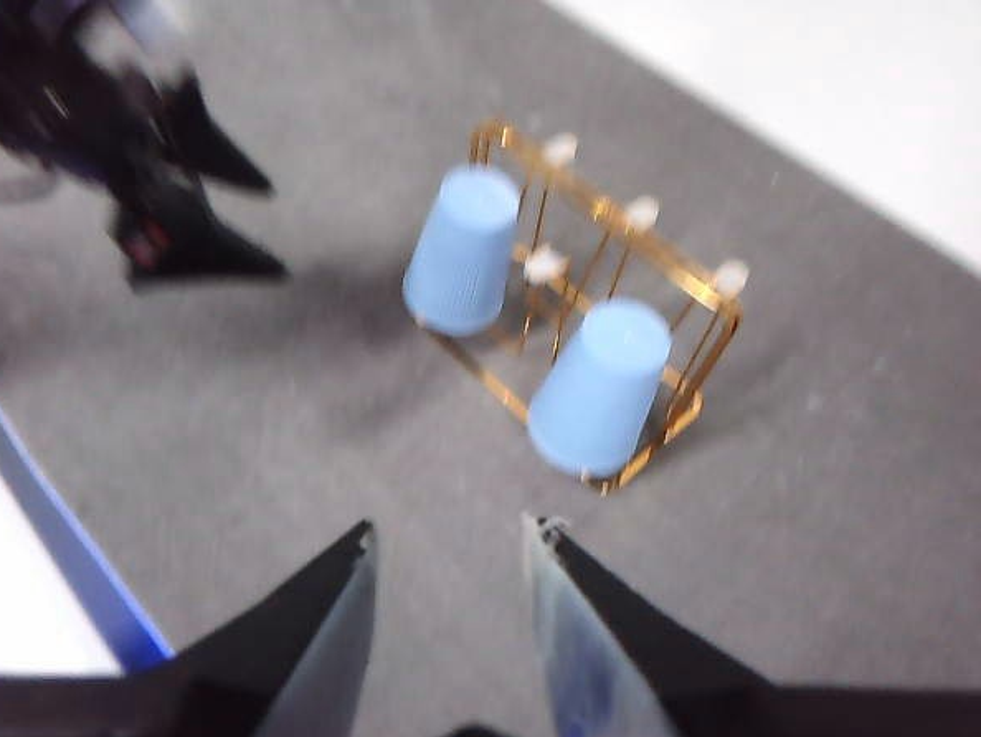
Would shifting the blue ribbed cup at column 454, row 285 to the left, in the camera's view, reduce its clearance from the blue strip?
yes
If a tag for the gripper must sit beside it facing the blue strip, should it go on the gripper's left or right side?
left
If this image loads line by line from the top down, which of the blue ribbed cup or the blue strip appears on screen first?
the blue ribbed cup
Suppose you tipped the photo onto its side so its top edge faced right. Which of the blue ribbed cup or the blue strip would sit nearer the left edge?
the blue strip
